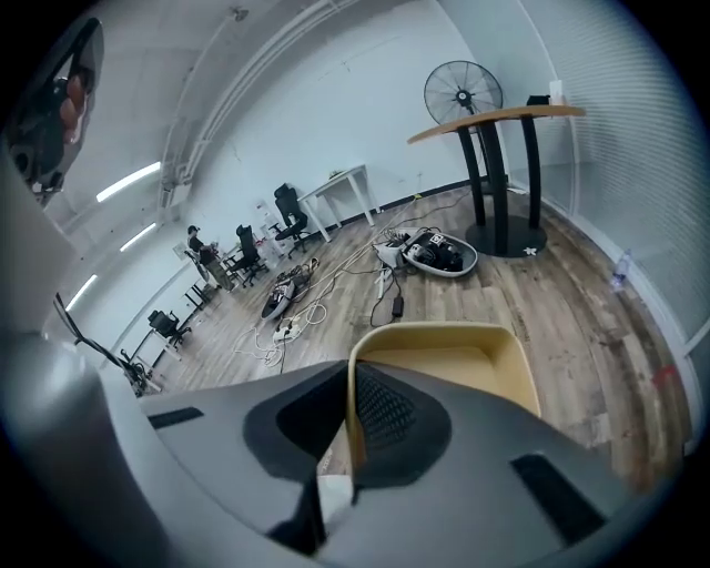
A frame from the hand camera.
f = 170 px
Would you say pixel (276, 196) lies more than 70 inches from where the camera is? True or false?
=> true
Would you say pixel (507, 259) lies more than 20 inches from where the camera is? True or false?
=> true
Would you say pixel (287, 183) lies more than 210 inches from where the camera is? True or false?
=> false
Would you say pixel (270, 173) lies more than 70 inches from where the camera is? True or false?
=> true
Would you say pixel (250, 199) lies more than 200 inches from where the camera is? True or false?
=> false
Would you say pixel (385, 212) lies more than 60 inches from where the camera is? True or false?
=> true
